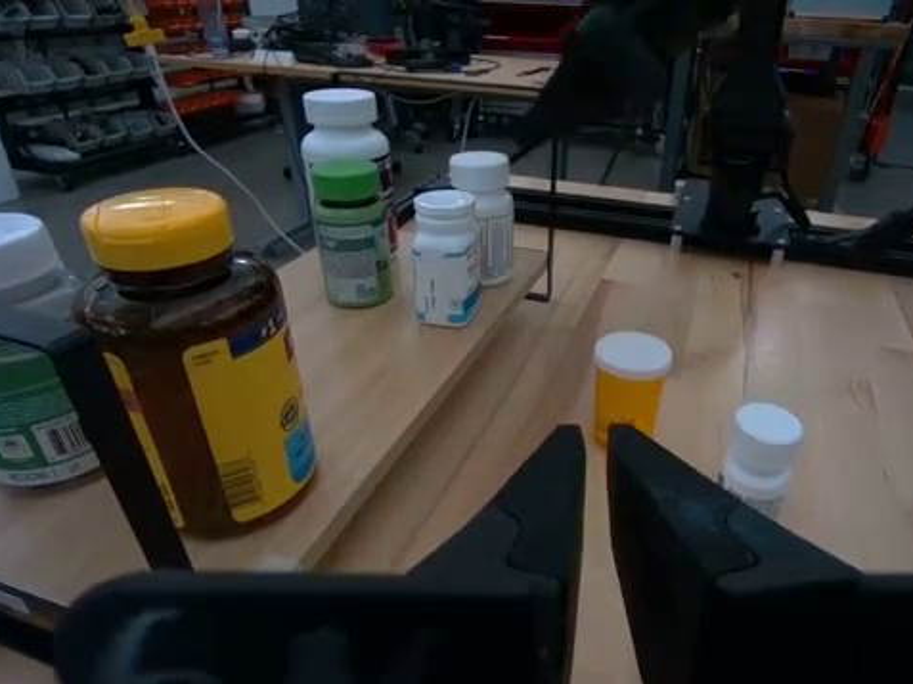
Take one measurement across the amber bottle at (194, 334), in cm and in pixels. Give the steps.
Real span ~ 13.9 cm
Edge pixels: (128, 194), (277, 509)
Span in pixels = sqrt((277 - 128)**2 + (509 - 194)**2) = 348 px
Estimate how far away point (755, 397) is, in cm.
45.2
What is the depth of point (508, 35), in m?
2.81
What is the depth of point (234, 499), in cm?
25.7
